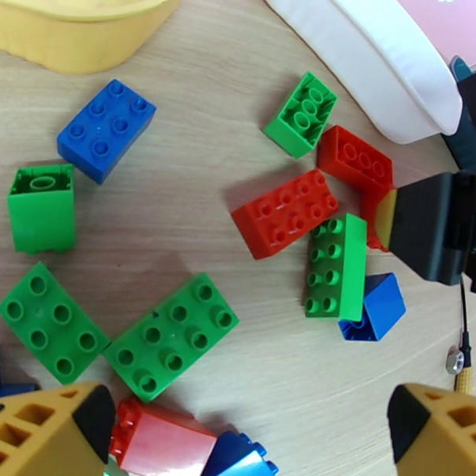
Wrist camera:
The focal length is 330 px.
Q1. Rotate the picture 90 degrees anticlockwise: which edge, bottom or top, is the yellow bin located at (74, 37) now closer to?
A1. bottom

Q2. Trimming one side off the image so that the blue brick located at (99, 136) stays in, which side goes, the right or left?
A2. right

